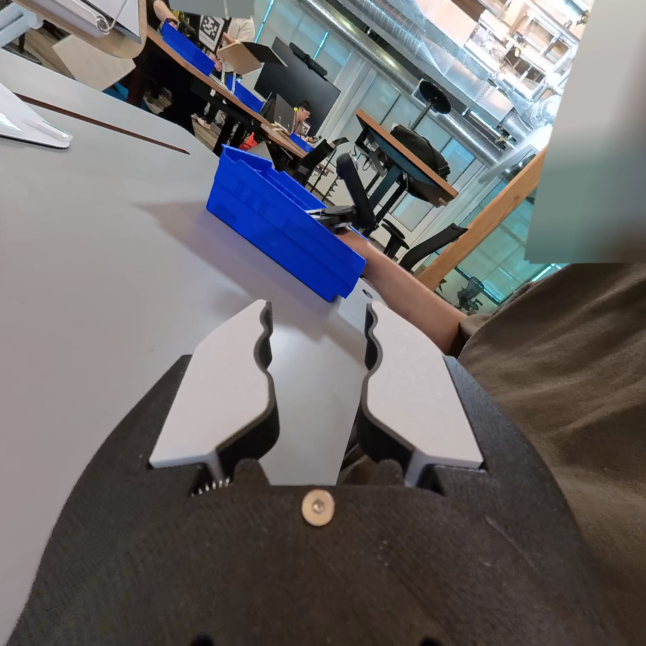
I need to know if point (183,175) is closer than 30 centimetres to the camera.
No
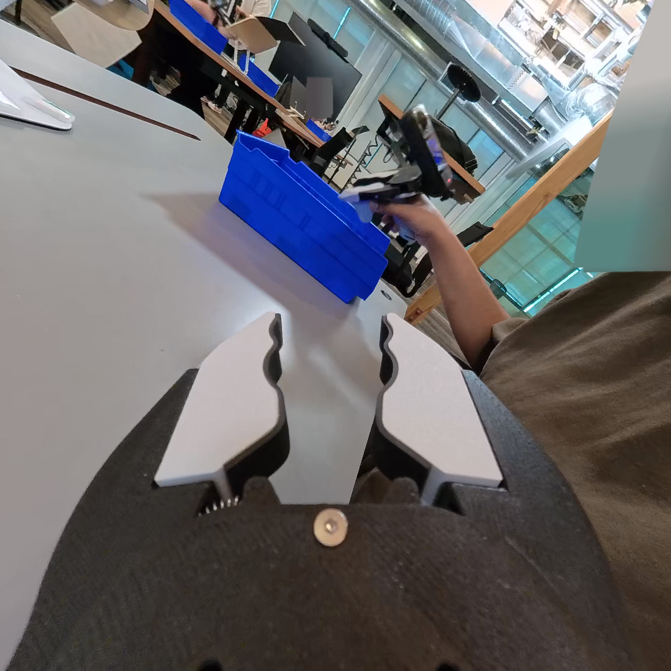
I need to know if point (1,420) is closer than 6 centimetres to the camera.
No
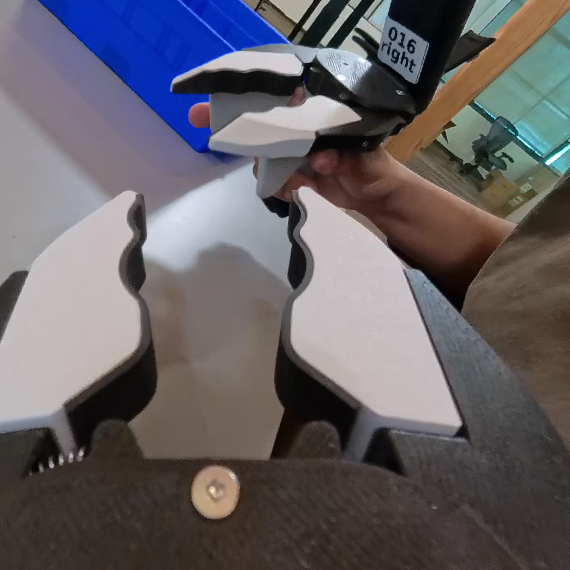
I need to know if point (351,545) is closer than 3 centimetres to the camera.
No
